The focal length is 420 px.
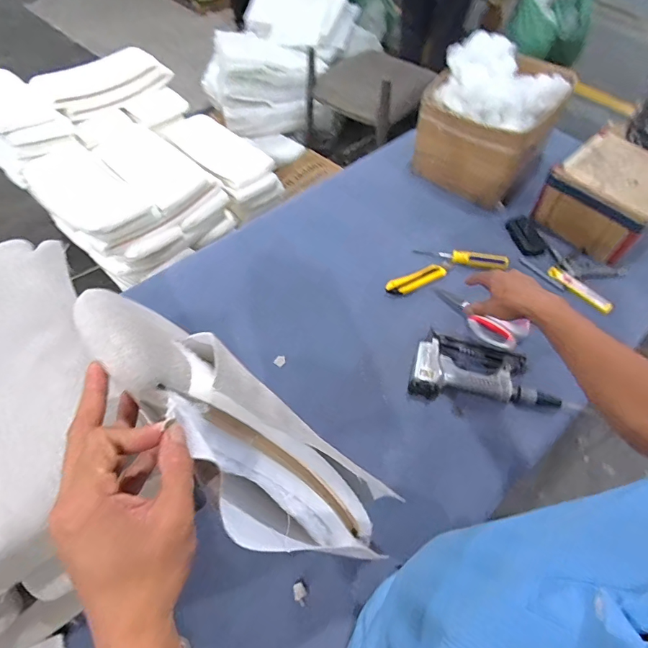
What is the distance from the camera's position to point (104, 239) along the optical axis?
1.303 m

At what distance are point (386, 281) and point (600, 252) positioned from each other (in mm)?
460

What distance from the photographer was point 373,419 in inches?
28.50

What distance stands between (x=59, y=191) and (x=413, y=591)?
5.045 feet

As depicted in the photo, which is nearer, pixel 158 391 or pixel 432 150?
pixel 158 391

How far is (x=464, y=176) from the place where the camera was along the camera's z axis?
102.2cm

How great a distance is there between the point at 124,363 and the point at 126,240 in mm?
1211

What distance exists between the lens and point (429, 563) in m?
0.424

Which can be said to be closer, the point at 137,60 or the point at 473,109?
the point at 473,109

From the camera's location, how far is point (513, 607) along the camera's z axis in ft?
0.868

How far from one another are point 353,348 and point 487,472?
0.312 meters

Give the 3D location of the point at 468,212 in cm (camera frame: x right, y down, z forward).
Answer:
(34.3, -26.6, 101.0)

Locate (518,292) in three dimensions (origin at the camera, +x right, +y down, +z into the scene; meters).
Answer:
(0.268, -0.043, 0.584)

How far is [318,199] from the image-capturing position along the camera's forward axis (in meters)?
1.005

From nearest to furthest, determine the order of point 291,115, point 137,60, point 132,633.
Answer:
point 132,633, point 137,60, point 291,115

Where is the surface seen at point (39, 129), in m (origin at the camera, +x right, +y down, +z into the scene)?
(-0.989, -0.678, 1.478)

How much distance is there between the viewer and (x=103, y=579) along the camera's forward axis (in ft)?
0.740

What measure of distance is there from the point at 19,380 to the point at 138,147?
1304mm

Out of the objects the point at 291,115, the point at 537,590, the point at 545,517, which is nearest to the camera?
the point at 537,590

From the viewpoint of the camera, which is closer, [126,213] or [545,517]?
[545,517]

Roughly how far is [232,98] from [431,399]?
201.4cm

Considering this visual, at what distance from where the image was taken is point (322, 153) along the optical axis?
2.206 meters

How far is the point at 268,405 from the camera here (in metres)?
0.350
